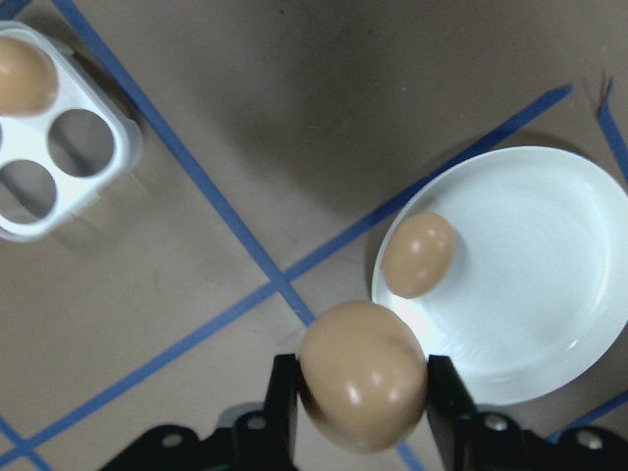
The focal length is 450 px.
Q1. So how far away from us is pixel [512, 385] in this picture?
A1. Roughly 12.8 inches

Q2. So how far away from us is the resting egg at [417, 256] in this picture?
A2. Roughly 11.4 inches

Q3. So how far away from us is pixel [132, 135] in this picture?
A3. Roughly 11.0 inches

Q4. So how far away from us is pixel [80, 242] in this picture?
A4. Roughly 11.7 inches

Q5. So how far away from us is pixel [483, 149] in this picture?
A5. Roughly 11.4 inches

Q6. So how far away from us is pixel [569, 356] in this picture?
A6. Roughly 12.4 inches

